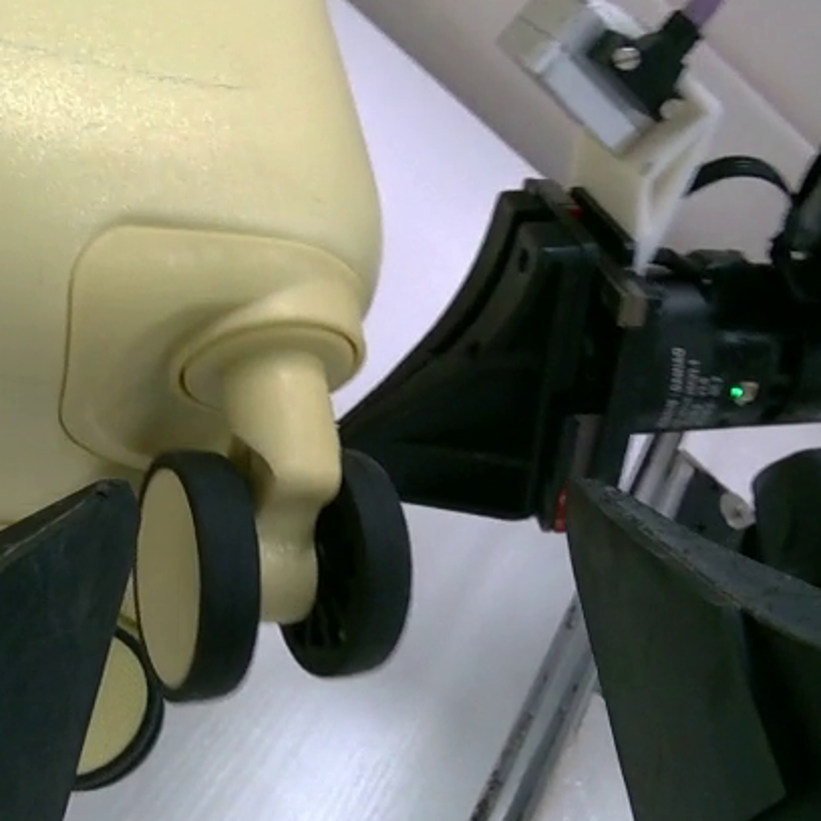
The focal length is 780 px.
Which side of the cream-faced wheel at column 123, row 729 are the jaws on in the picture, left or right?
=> right
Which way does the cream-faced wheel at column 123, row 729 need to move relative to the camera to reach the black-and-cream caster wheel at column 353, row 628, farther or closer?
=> closer
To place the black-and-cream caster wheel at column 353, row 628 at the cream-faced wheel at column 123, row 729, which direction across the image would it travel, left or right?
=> left
